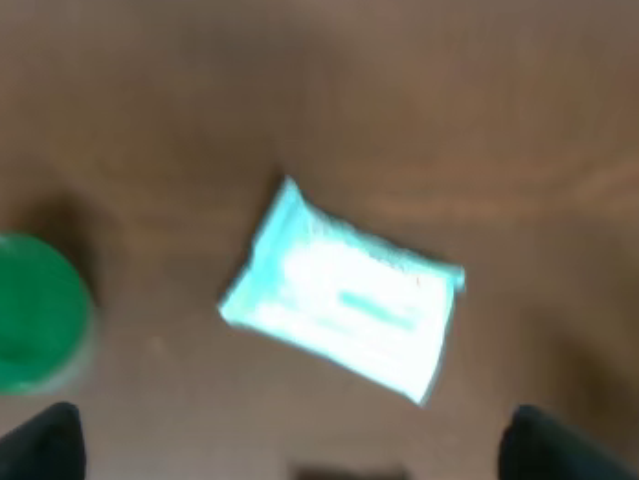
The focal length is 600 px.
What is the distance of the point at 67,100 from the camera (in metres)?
0.353

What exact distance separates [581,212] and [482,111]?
0.335 feet

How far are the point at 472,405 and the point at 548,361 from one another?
0.208 ft

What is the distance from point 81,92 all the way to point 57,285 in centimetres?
15.6

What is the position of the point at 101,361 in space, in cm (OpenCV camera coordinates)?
(-12.0, 6.7, 32.4)

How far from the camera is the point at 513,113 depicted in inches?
17.51

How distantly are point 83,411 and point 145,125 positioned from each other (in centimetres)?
17.0

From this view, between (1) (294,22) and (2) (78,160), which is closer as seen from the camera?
(2) (78,160)

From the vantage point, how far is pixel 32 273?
25.0 centimetres

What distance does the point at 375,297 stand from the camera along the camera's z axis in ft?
1.166

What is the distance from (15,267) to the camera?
0.248 meters

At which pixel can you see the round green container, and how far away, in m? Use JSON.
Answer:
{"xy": [10, 313], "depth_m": 0.243}

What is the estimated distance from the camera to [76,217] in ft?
1.109

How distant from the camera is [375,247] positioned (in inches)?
14.27

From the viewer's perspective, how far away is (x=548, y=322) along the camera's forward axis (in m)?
0.409

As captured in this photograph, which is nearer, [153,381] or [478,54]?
[153,381]

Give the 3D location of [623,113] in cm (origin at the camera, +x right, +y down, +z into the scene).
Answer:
(23.7, -10.0, 47.6)

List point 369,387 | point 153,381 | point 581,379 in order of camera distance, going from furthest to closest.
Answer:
point 581,379 > point 369,387 > point 153,381
